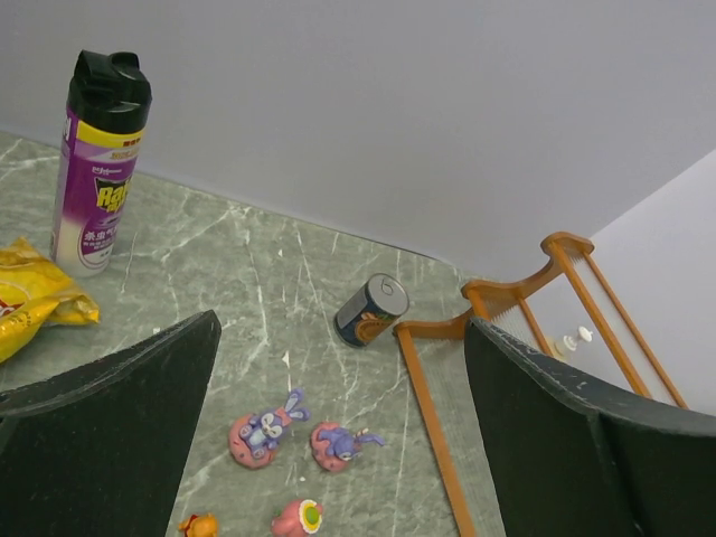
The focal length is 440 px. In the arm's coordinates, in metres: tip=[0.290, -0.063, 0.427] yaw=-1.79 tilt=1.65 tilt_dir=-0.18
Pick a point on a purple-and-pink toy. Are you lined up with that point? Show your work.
Purple-and-pink toy: pixel (254, 435)
Where the gripper would land if lowered straight down: below the image
Error right in the image ≈ 0.101 m
Error up in the image ≈ 0.127 m
Image right, in the arm's axes = (cos(yaw), sin(yaw)) = (cos(-1.79), sin(-1.79)) = (-0.217, -0.976)
Image up, in the arm's axes = (-sin(yaw), cos(yaw)) = (0.976, -0.217)
Move = error right · image right + error up · image up = 0.101 · (-0.217, -0.976) + 0.127 · (0.976, -0.217) = (0.102, -0.126) m
New position = tip + move = (0.290, -0.063) + (0.102, -0.126) = (0.392, -0.189) m
Length of the move = √(0.102² + (-0.126)²) = 0.162 m
Lined up (within 0.02 m)? 0.162 ≥ 0.02, so no
